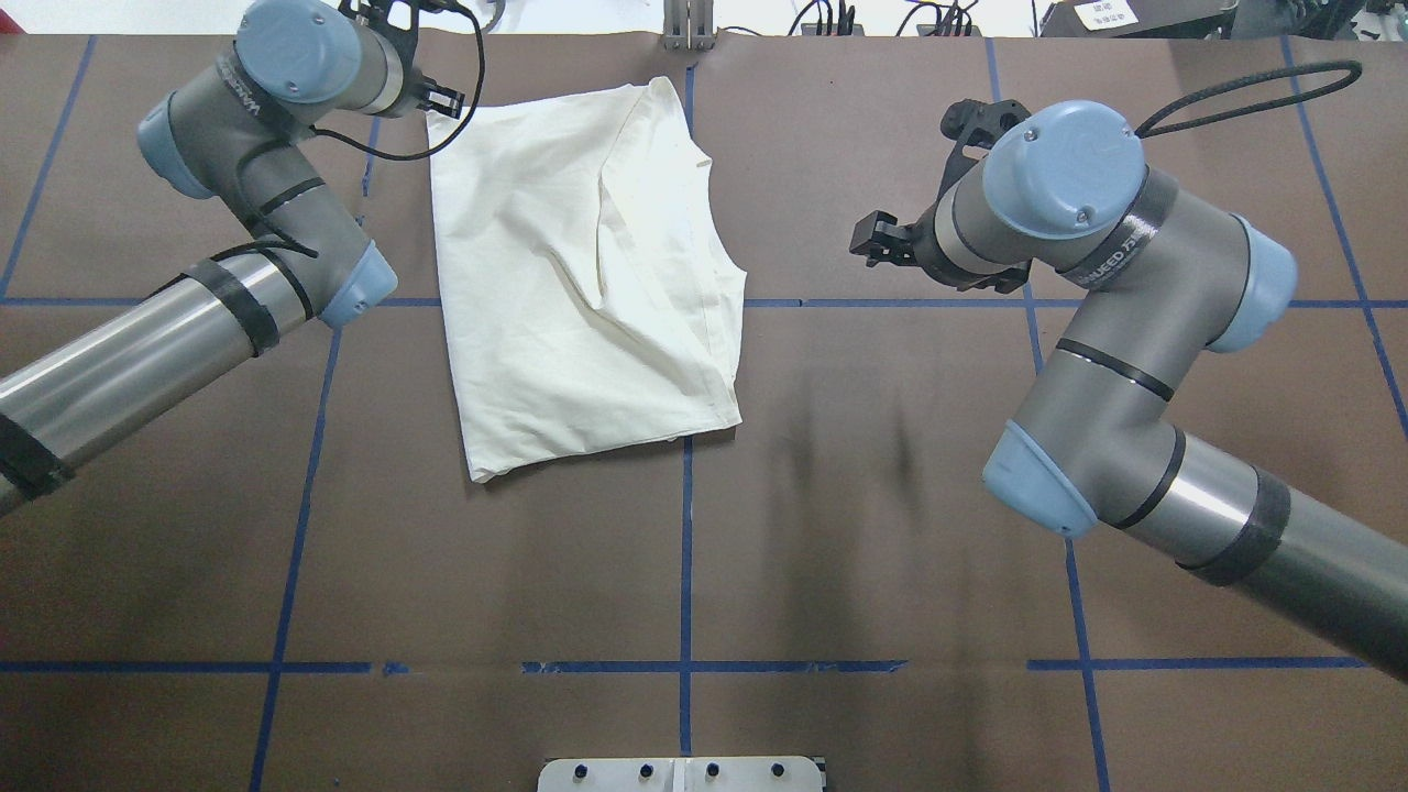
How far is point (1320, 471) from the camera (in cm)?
83.2
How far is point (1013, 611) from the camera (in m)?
0.783
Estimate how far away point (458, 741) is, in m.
0.732
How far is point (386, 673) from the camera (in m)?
0.752
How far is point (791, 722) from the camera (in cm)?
73.8
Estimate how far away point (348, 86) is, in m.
0.616
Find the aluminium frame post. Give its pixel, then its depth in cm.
(688, 24), 99.0 cm
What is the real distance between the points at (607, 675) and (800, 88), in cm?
76.2
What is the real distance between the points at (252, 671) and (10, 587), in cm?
26.5
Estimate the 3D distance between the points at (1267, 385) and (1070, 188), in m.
0.619
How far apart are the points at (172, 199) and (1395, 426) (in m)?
1.445
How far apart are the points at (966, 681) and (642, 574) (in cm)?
33.6
